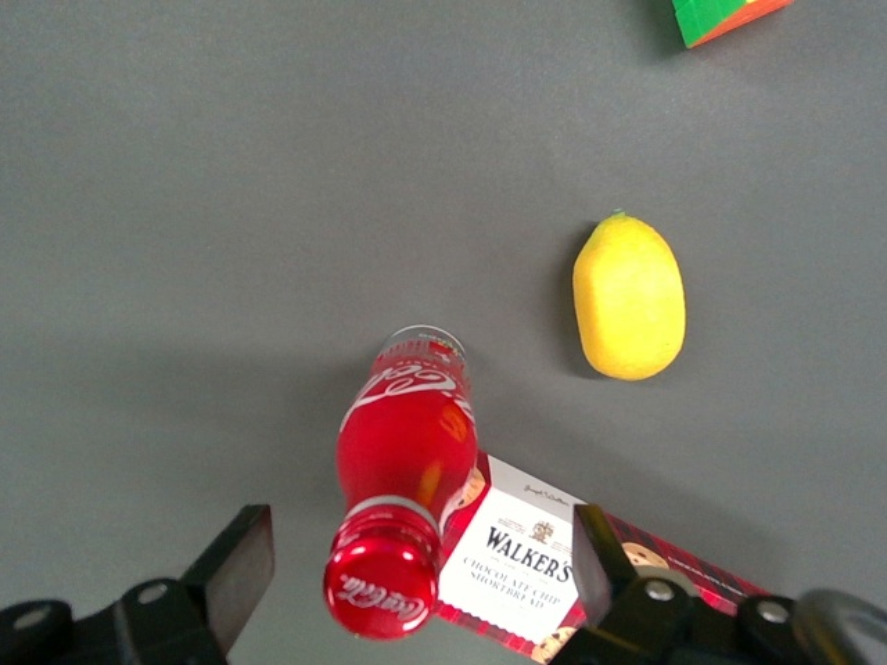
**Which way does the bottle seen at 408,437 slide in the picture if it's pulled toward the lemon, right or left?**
right

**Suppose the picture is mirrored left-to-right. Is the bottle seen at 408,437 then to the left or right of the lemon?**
right

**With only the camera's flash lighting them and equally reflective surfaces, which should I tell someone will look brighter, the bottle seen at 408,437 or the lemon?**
the bottle

